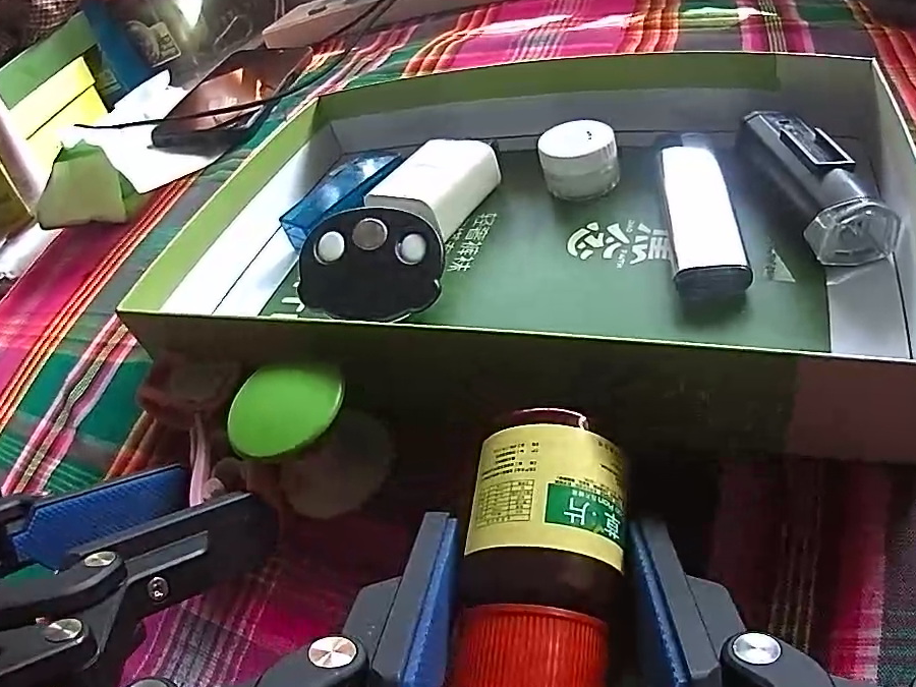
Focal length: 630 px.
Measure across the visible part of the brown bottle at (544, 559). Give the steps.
Real size ≈ 2.8 cm
Edges: (464, 552), (622, 566)
Size in the image = sqrt((622 - 464)^2 + (566 - 552)^2) = 159 px
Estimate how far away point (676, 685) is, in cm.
7.3
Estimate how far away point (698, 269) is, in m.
0.164
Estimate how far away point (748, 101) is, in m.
0.207
